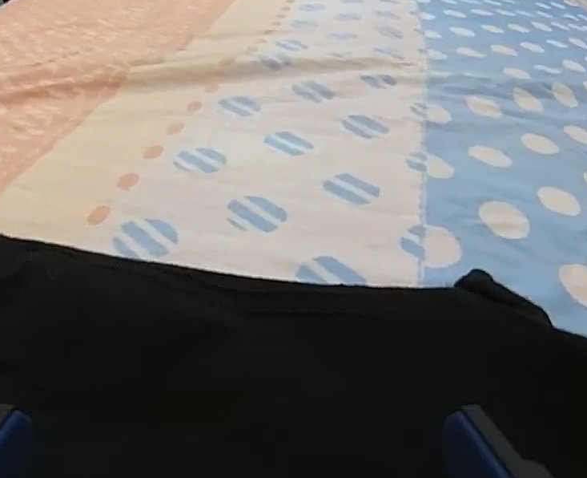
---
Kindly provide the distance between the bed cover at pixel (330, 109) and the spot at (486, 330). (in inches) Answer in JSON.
{"value_in": 8}
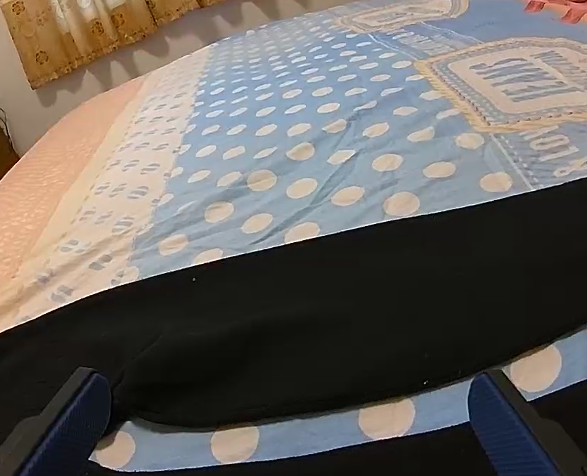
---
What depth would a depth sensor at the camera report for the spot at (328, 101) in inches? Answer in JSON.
{"value_in": 23}
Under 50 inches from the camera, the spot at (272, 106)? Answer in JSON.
{"value": true}
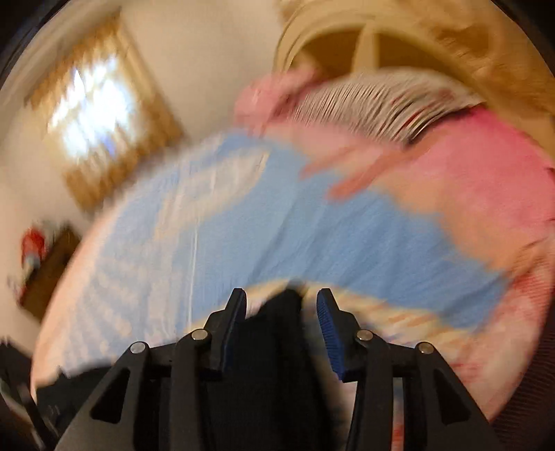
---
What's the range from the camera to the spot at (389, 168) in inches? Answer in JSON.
{"value_in": 10}
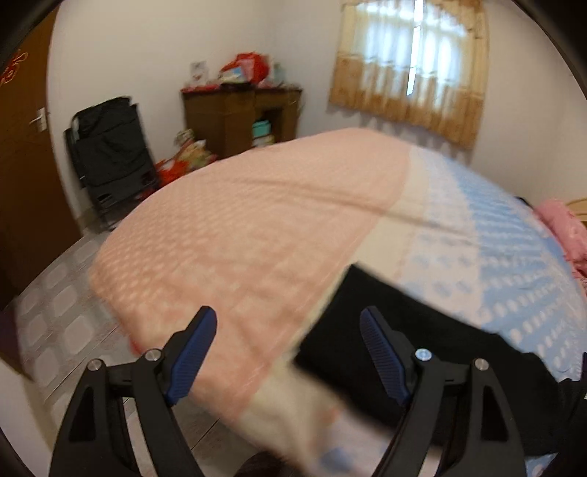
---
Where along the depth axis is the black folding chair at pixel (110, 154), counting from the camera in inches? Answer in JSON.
{"value_in": 40}
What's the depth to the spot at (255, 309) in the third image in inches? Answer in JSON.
{"value_in": 7}
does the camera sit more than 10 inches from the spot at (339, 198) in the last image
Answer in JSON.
{"value": true}
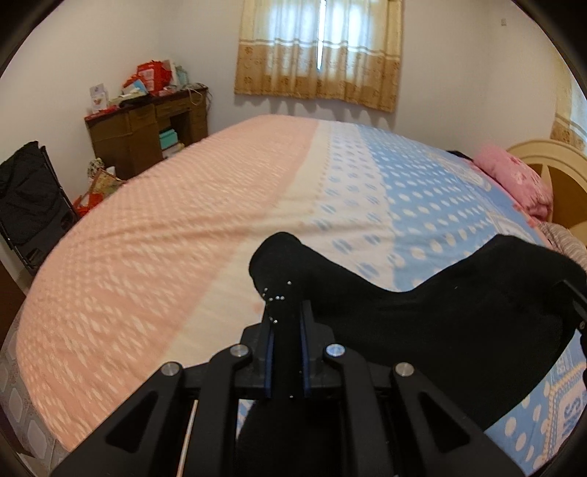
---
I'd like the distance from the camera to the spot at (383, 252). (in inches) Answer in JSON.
{"value_in": 13}
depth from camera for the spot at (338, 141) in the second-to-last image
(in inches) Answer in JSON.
{"value_in": 30}
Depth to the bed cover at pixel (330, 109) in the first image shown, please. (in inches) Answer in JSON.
{"value_in": 13}
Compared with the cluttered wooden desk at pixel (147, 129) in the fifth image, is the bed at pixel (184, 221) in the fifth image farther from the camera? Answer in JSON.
{"value": false}
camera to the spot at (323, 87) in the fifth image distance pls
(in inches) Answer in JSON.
{"value_in": 63}
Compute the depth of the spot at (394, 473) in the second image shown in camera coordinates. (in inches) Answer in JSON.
{"value_in": 7}
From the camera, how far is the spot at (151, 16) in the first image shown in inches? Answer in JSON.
{"value_in": 19}
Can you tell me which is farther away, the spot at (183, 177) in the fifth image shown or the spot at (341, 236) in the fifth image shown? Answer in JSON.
{"value": "spot at (183, 177) in the fifth image shown"}
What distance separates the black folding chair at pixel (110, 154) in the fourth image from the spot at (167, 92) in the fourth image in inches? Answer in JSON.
{"value_in": 28}
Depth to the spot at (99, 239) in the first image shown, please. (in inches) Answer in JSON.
{"value_in": 9}
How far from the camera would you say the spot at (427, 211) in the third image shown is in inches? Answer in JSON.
{"value_in": 6}
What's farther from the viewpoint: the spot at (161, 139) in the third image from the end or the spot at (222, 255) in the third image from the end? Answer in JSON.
{"value": "spot at (161, 139) in the third image from the end"}
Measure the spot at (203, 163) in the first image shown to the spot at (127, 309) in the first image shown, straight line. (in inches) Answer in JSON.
{"value_in": 5}
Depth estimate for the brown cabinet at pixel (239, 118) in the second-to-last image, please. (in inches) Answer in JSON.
{"value_in": 58}
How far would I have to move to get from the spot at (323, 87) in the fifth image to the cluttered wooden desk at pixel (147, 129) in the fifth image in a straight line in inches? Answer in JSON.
{"value_in": 59}
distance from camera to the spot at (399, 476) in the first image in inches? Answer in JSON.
{"value_in": 5}
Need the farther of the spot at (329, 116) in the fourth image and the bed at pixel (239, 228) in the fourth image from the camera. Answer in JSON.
{"value": "spot at (329, 116) in the fourth image"}
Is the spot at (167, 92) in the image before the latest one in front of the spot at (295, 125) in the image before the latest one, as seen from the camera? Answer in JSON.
{"value": true}
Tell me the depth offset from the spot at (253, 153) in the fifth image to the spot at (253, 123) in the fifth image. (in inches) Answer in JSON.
{"value_in": 14}
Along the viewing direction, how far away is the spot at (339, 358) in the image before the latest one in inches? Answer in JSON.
{"value_in": 6}
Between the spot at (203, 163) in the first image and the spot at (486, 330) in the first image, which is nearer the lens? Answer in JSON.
{"value": "spot at (486, 330) in the first image"}
